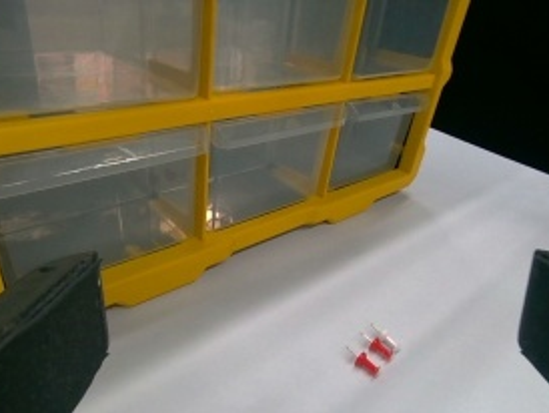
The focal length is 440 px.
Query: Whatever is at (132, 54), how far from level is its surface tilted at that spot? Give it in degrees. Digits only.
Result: 89
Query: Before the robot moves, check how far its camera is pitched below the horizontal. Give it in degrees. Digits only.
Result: 29
